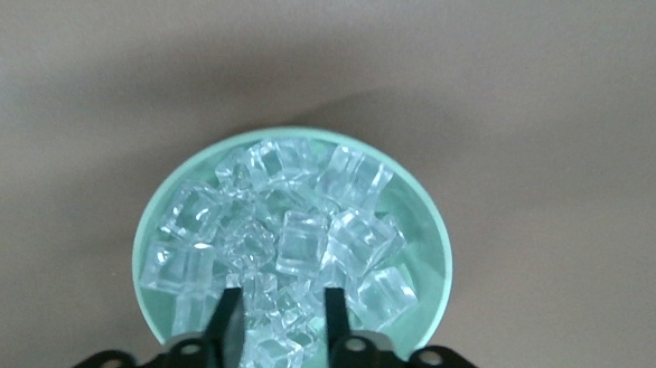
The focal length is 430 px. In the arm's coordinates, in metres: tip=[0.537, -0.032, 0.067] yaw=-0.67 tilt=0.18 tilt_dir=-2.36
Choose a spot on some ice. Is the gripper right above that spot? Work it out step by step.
Ice: at (302, 241)
Going straight down, the gripper lands at: (288, 262)
Offset right in the picture ≈ 0.006 m
Offset up in the picture ≈ 0.010 m
Picture right, in the arm's axes = (cos(yaw), sin(yaw)) = (cos(-0.67), sin(-0.67)) = (0.784, -0.621)
Picture up, in the arm's axes = (-sin(yaw), cos(yaw)) = (0.621, 0.784)
Move = offset right × picture right + offset up × picture up = 0.006 × (0.784, -0.621) + 0.010 × (0.621, 0.784) = (0.011, 0.004) m
New position = tip + move = (0.537, -0.032) + (0.011, 0.004) = (0.548, -0.028) m
Distance to move = √(0.011² + 0.004²) = 0.012 m
Lined up (within 0.02 m)? 0.012 < 0.02, so yes
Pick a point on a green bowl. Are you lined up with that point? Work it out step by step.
Green bowl: at (429, 263)
Going straight down, the gripper lands at: (288, 262)
Offset right in the picture ≈ 0.061 m
Offset up in the picture ≈ 0.005 m
Picture right, in the arm's axes = (cos(yaw), sin(yaw)) = (cos(-0.67), sin(-0.67)) = (0.784, -0.621)
Picture up, in the arm's axes = (-sin(yaw), cos(yaw)) = (0.621, 0.784)
Move = offset right × picture right + offset up × picture up = 0.061 × (0.784, -0.621) + 0.005 × (0.621, 0.784) = (0.051, -0.034) m
New position = tip + move = (0.537, -0.032) + (0.051, -0.034) = (0.588, -0.066) m
Distance to move = √(0.051² + (-0.034)²) = 0.061 m
Lined up (within 0.02 m)? 0.061 ≥ 0.02, so no
